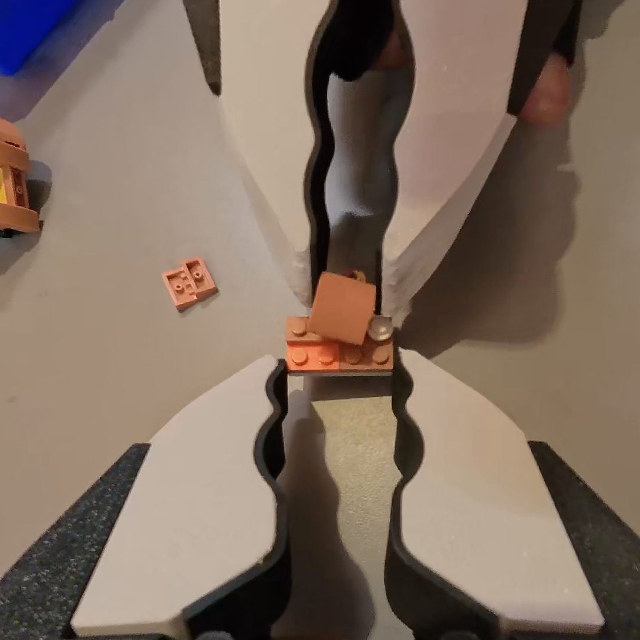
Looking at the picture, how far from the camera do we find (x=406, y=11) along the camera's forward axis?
0.365ft

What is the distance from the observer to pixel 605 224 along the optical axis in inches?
6.50

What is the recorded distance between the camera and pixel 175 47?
250 millimetres

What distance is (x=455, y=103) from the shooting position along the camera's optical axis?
112mm

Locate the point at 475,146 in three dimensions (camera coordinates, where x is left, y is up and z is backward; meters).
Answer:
(-0.035, 0.037, -0.113)

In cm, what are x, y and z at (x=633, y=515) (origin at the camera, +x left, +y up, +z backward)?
(-8.8, -5.6, -12.1)

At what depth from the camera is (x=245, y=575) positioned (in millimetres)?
64

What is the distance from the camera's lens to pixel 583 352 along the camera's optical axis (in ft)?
0.478

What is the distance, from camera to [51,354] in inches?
7.28

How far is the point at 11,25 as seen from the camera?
0.247 meters

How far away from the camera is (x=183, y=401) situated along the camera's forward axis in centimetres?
16.5

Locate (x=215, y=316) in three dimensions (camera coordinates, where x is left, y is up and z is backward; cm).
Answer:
(3.8, -0.2, -17.8)
